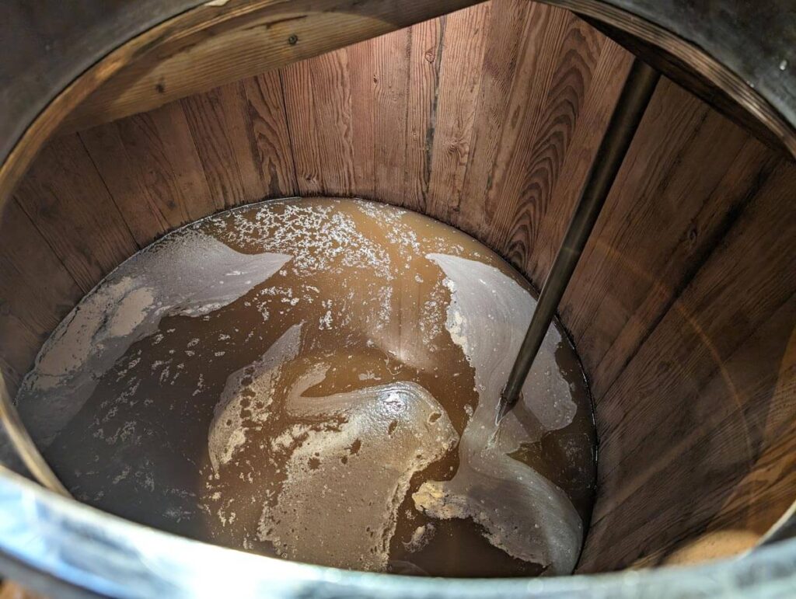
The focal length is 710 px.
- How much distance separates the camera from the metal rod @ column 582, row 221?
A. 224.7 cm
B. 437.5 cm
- A. 224.7 cm
